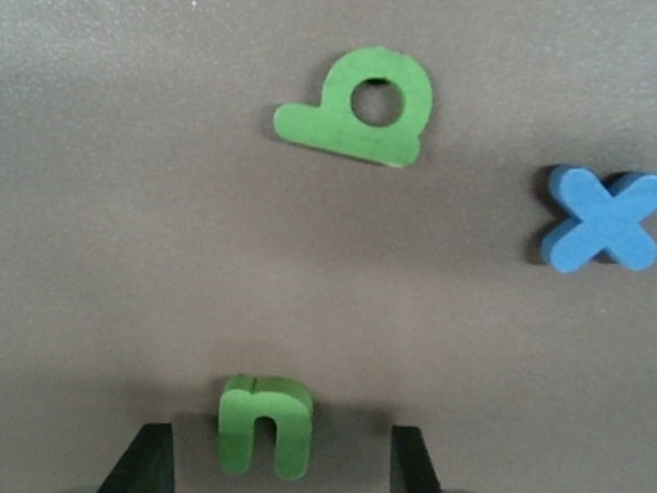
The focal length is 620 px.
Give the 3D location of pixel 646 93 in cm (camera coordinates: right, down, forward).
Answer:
(7.2, -3.5, 13.9)

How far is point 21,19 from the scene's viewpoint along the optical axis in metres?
0.14

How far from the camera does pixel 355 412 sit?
0.16 m

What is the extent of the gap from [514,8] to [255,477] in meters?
0.13

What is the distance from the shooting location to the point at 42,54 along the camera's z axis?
0.14 meters

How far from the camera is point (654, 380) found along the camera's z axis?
15.6cm

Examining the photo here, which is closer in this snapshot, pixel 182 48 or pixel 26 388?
pixel 182 48

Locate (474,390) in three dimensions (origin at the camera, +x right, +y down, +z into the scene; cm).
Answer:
(3.7, 3.7, 15.7)

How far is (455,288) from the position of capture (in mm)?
151

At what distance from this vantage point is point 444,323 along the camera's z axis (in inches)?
6.03

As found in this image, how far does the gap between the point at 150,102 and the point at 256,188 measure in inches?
1.23

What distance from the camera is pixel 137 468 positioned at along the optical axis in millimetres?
133

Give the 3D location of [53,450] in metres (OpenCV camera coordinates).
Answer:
(-0.074, 0.055, 0.163)

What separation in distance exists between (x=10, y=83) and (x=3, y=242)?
38mm

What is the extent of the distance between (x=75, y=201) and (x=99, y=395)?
51 millimetres

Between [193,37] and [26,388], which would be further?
[26,388]

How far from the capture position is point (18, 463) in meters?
0.16

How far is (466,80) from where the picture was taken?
0.457 ft

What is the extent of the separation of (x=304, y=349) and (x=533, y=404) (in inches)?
2.38

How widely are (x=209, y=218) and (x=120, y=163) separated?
0.03m

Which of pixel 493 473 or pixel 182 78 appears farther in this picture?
pixel 493 473
